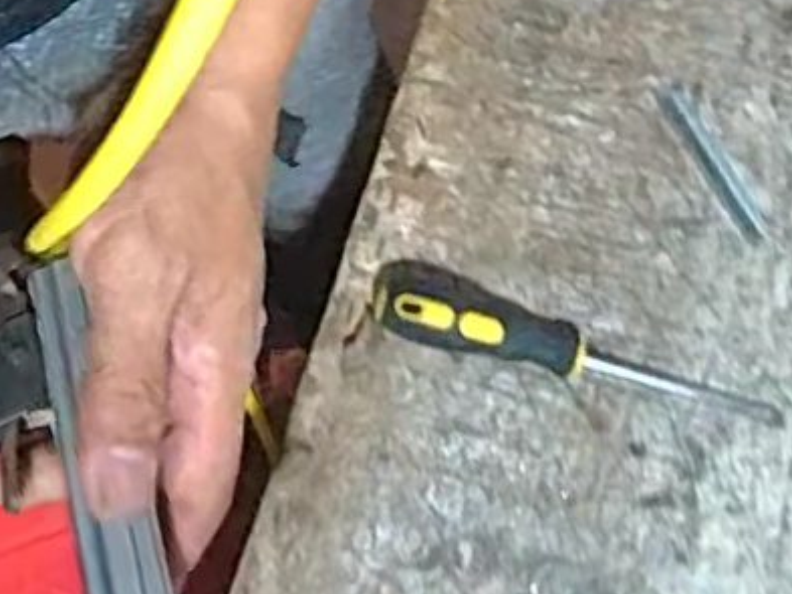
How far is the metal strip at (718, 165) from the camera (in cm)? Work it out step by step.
Edges: (663, 86), (761, 243)
True size across the view ≈ 9.1 cm
Apparent size = √((761 − 663)² + (243 − 86)²) = 185 px
Focal length ≈ 1150 px
Depth = focal length × true size ÷ apparent size = 1150 × 9.1 ÷ 185 = 56.6 cm
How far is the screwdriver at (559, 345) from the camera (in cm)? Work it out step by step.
Edges: (371, 285), (782, 423)
True size across the view ≈ 19.8 cm
Apparent size = √((782 − 371)² + (423 − 285)²) = 434 px
Depth = focal length × true size ÷ apparent size = 1150 × 19.8 ÷ 434 = 52.5 cm
